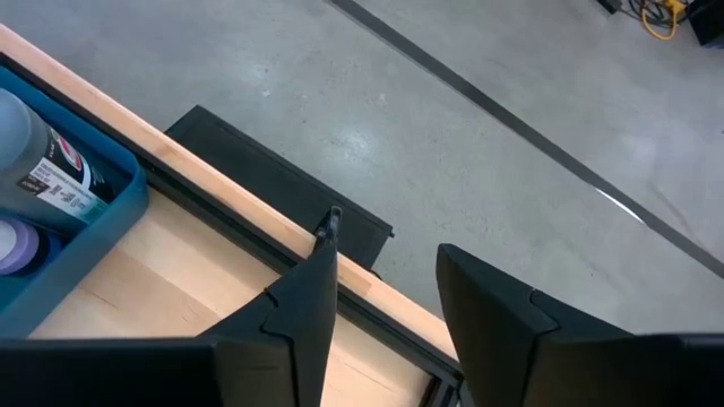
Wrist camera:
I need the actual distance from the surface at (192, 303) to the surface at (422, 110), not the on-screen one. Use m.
1.276

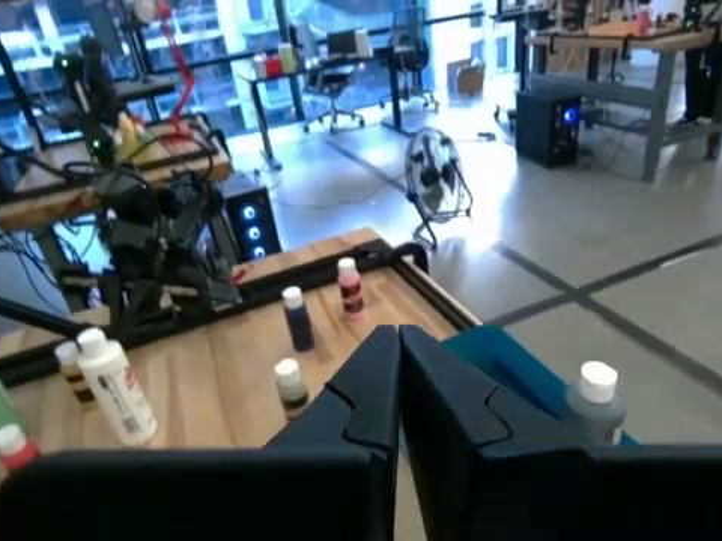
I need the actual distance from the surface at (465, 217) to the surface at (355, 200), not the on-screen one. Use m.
0.774

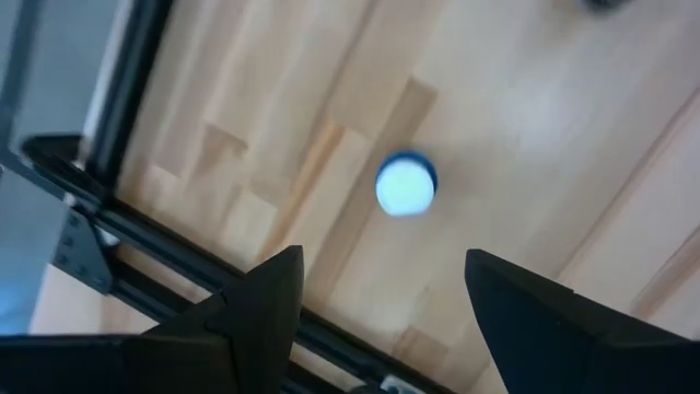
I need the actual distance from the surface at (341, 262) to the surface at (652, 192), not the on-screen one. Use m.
0.225

